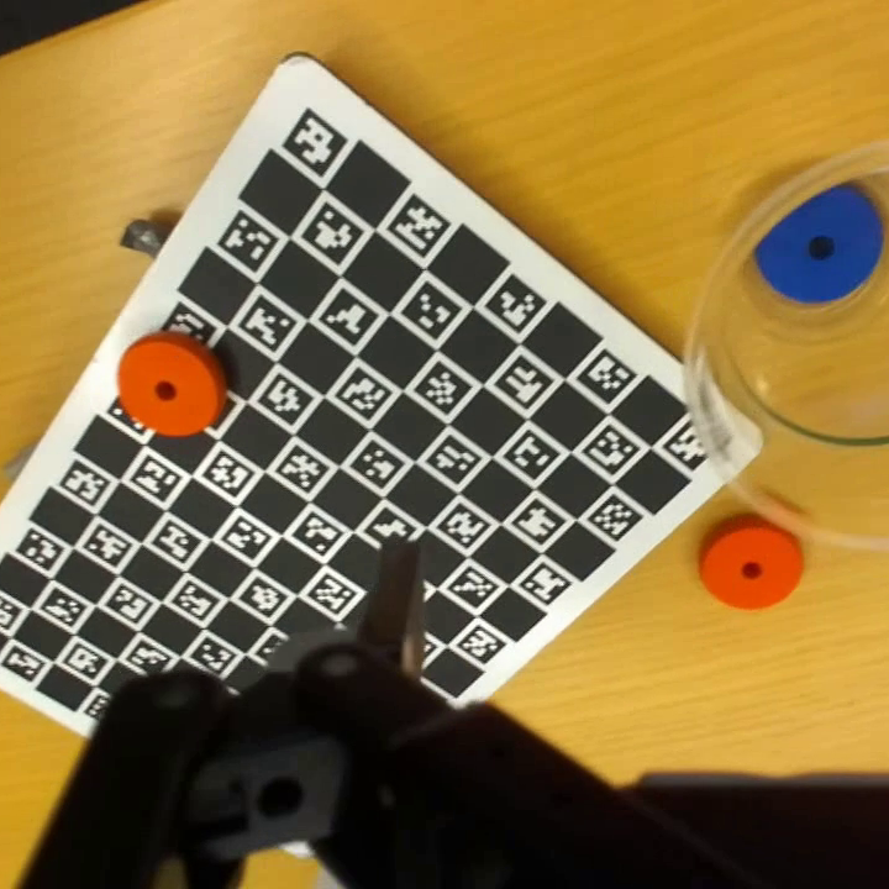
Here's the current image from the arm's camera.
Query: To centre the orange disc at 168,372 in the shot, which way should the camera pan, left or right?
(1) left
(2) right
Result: 1
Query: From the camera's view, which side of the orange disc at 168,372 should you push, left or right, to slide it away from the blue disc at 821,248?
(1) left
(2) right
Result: 2
